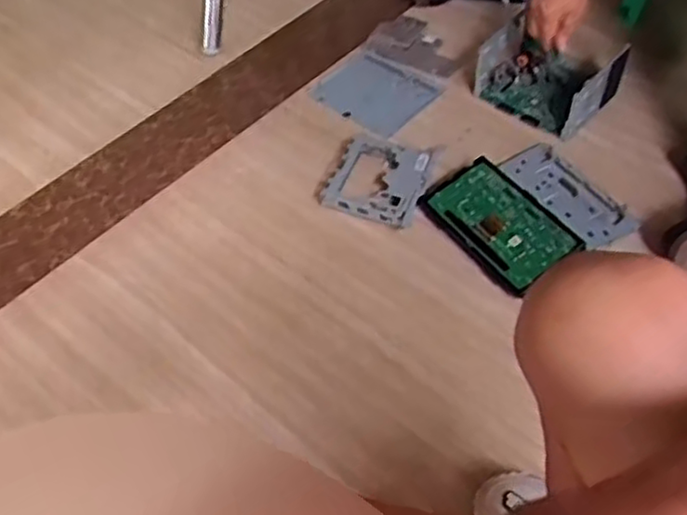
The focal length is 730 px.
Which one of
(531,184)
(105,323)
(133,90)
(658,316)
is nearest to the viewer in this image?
(658,316)

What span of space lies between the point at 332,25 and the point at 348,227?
1.661ft

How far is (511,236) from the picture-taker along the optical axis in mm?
980

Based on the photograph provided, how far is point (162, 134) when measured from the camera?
1152 millimetres

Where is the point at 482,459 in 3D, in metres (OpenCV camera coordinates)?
(0.156, 0.229, 0.826)

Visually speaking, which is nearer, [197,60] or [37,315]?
[37,315]

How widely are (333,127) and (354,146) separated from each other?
6.1 centimetres

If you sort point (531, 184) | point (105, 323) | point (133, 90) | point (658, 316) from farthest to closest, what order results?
point (133, 90), point (531, 184), point (105, 323), point (658, 316)

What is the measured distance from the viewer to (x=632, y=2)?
3.885 feet

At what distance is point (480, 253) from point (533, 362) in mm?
557

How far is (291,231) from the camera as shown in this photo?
105.1cm

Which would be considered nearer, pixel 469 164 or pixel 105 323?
pixel 105 323

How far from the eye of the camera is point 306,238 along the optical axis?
1.040 metres

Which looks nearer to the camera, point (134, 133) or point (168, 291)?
point (168, 291)

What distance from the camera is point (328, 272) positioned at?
968 millimetres

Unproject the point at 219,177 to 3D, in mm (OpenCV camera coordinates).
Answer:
(-189, -123, 1104)

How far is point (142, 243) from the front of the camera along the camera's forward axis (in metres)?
1.029

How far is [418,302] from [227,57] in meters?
0.571

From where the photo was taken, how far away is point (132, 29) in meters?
1.308

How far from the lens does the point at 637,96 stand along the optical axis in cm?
110.6

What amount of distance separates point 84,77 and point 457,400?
2.792 ft

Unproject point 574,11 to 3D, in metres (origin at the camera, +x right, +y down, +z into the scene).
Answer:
(0.311, -0.332, 0.988)

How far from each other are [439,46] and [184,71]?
44.3cm
